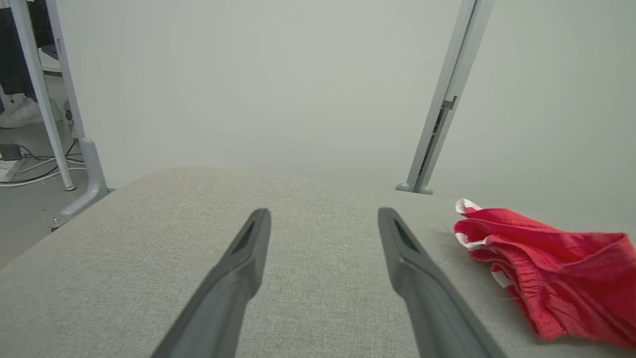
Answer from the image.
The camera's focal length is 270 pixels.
### Estimate the distance that separates the garment at pixel (557, 272) and the surface at (36, 183). [millimetres]
I get 1607 millimetres.

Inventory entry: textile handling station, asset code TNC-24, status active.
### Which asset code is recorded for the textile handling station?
The recorded asset code is TNC-24.

### What depth does the camera see the garment at pixel (557, 272) at? [millimetres]
Maybe 206 millimetres.

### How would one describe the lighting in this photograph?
Even and diffuse

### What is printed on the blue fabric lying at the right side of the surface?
The fabric at the right is red with white edging rather than blue.

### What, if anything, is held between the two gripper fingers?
Nothing

### How far apart, point to point, are the surface at (279, 195) and the surface at (374, 198)? [millimetres]
Just about 144 millimetres.

